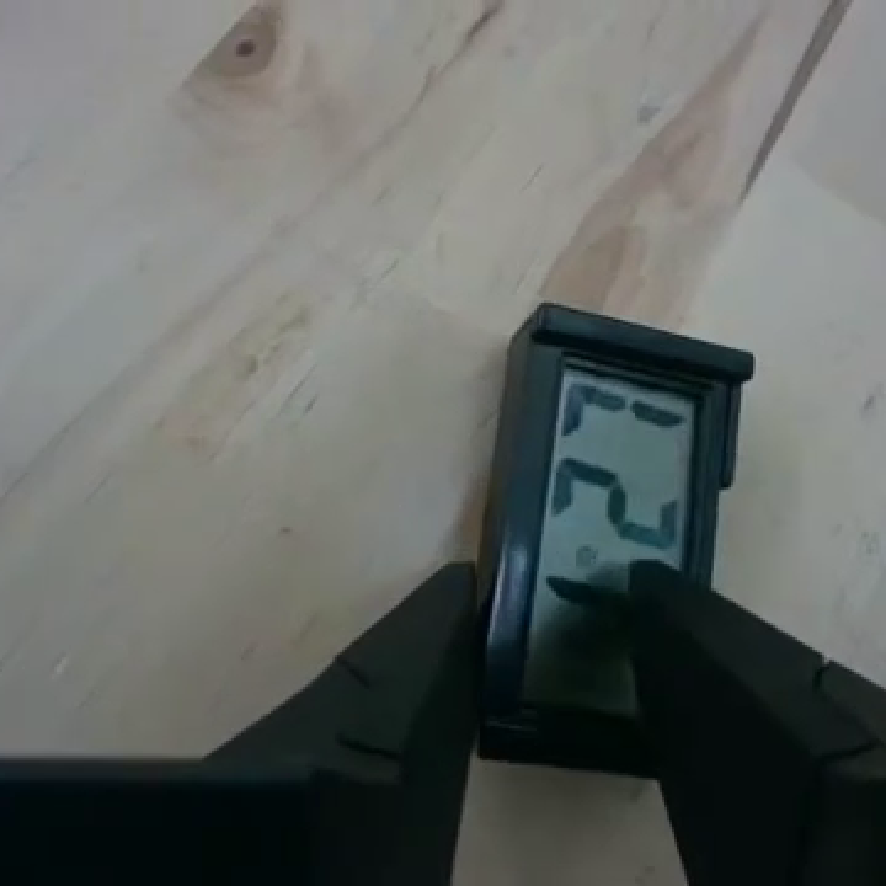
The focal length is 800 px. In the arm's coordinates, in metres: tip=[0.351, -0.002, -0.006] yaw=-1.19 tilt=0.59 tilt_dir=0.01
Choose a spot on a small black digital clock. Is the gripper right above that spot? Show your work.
Small black digital clock: pixel (621, 503)
Spot straight below the gripper: (558, 589)
Gap right in the image ≈ 0.010 m
Gap up in the image ≈ 0.012 m
Image right, in the arm's axes = (cos(yaw), sin(yaw)) = (cos(-1.19), sin(-1.19)) = (0.372, -0.928)
Image up, in the arm's axes = (-sin(yaw), cos(yaw)) = (0.928, 0.372)
Move = gap right × image right + gap up × image up = 0.010 × (0.372, -0.928) + 0.012 × (0.928, 0.372) = (0.015, -0.005) m
Goal = tip + move = (0.351, -0.002) + (0.015, -0.005) = (0.366, -0.007) m
Length of the move = √(0.015² + (-0.005)²) = 0.016 m
Lined up (within 0.02 m)? 0.016 < 0.02, so yes
